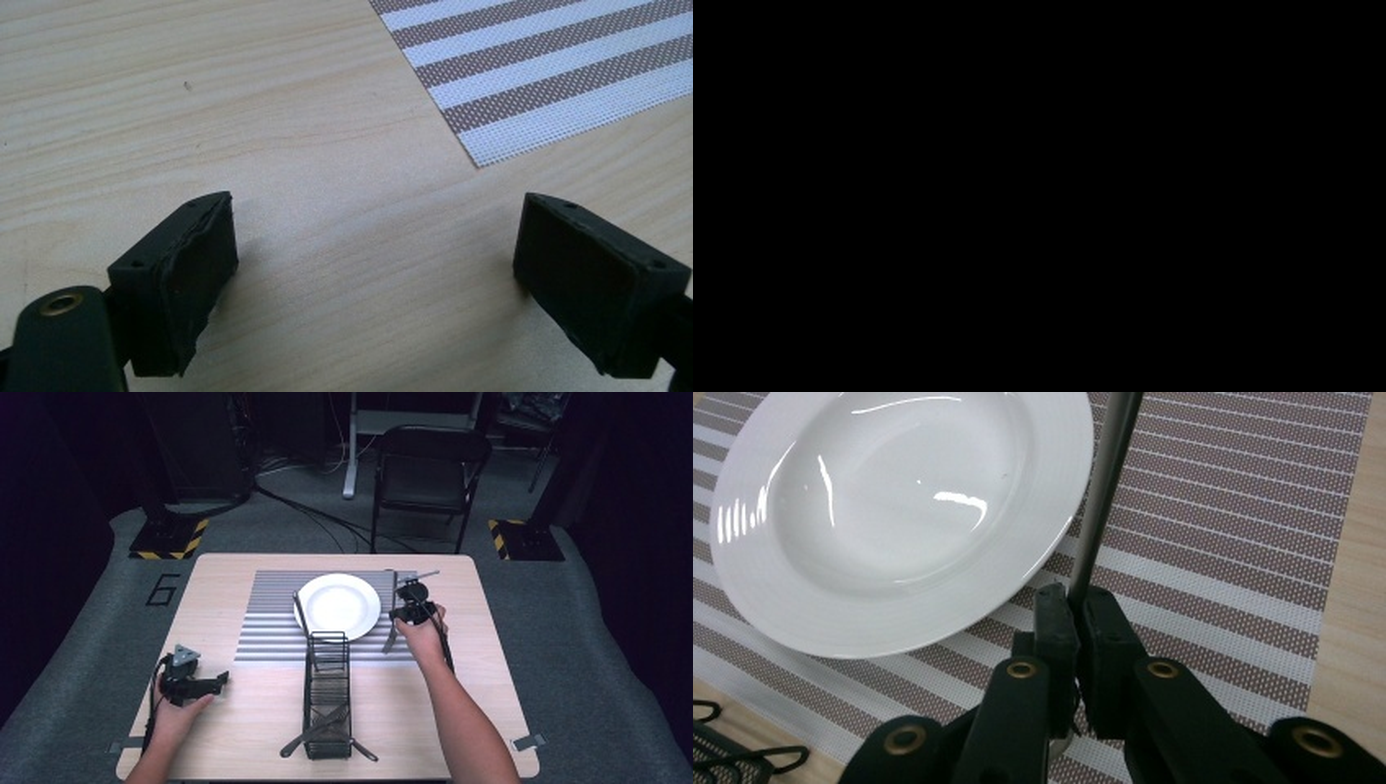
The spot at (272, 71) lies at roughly 139 millimetres from the camera.
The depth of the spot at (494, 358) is 92 millimetres.
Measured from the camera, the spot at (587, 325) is 65 millimetres away.
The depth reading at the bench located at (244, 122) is 127 millimetres.
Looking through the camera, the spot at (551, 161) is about 120 millimetres away.
